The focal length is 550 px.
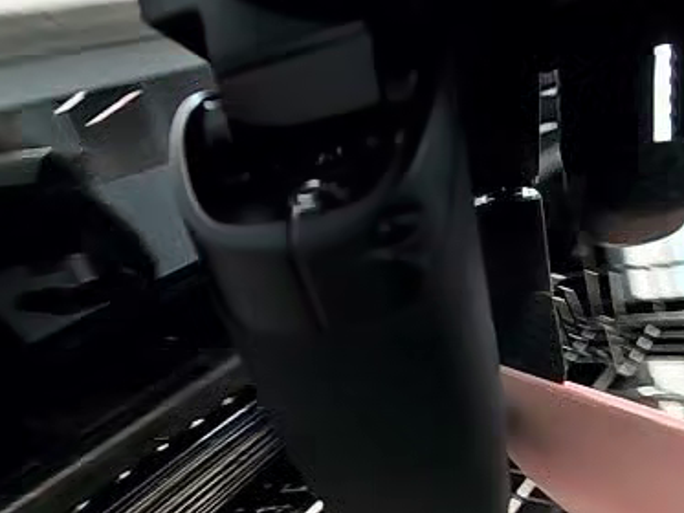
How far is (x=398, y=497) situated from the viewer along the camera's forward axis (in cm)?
6.1

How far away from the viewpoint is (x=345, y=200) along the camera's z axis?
0.172 feet

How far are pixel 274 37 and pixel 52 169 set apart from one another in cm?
13.8

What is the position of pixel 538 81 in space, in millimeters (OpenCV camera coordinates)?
(26, -23, 79)

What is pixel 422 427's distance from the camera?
5.8 cm

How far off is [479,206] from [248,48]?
0.169ft

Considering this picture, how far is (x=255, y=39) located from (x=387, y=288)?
0.083ft

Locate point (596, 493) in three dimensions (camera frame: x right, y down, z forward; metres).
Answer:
(0.044, 0.040, 0.092)

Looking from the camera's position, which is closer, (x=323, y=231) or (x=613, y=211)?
(x=323, y=231)

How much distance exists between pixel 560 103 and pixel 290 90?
0.214ft

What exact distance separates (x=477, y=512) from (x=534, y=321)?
0.043 m

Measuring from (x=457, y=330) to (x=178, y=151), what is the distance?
0.033 metres

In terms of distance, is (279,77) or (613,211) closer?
(279,77)

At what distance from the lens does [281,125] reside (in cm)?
5.5

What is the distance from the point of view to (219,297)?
5.9cm

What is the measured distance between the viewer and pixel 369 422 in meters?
0.057

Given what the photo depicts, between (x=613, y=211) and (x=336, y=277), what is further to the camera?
(x=613, y=211)

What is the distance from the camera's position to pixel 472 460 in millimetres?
61

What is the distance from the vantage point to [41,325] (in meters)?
0.186

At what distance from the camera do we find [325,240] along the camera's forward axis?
0.172 ft

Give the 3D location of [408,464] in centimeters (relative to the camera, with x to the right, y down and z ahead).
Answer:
(0.7, 2.3, 5.9)
